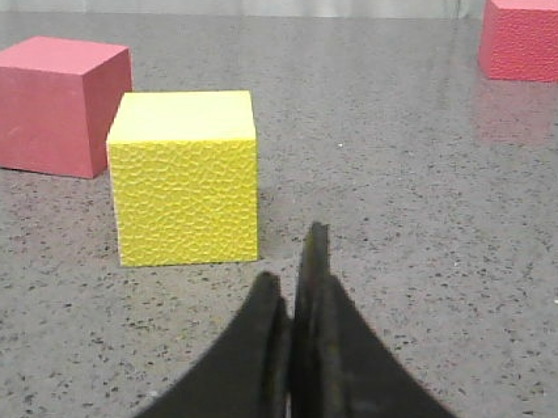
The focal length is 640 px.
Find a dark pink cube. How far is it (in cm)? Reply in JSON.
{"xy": [51, 105], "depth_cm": 34.3}
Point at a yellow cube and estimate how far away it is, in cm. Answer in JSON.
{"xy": [182, 178], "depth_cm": 26.6}
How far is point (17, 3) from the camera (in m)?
0.756
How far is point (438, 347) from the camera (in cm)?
23.8
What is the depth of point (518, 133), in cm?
43.7
